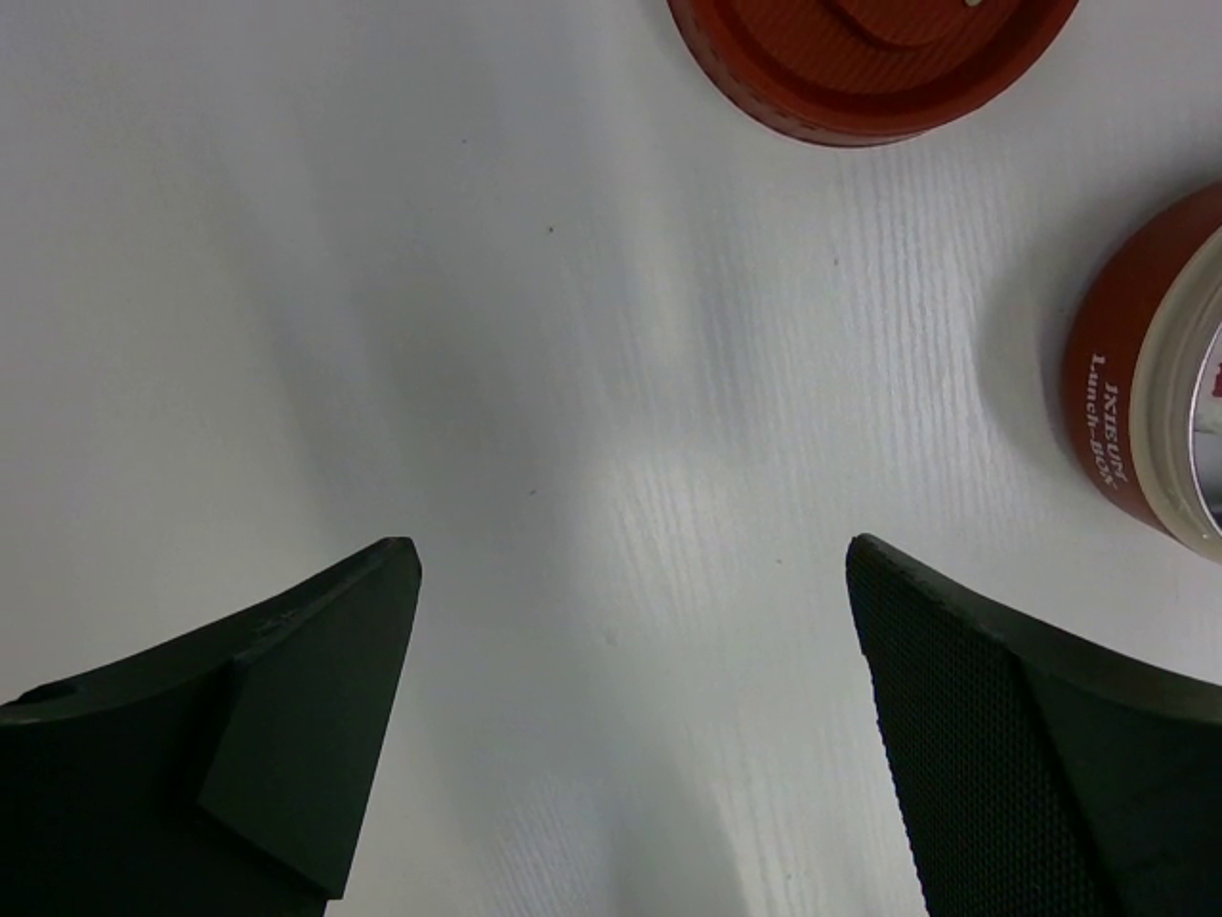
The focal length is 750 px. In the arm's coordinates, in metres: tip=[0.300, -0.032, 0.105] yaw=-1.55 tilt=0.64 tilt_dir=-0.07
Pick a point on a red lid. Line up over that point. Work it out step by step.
Red lid: at (833, 71)
Spot straight below the gripper: (609, 456)
Offset right in the picture ~ 0.060 m
Offset up in the picture ~ 0.109 m
Picture right, in the arm's axes = (cos(yaw), sin(yaw)) = (cos(-1.55), sin(-1.55)) = (0.021, -1.000)
Picture up, in the arm's axes = (-sin(yaw), cos(yaw)) = (1.000, 0.021)
Move = offset right * picture right + offset up * picture up = 0.060 * (0.021, -1.000) + 0.109 * (1.000, 0.021) = (0.110, -0.058) m
Target = tip + move = (0.300, -0.032) + (0.110, -0.058) = (0.410, -0.090) m
Distance to move = sqrt(0.110**2 + (-0.058)**2) = 0.124 m
Lined up before the move (within 0.02 m)? 0.124 >= 0.02, so no
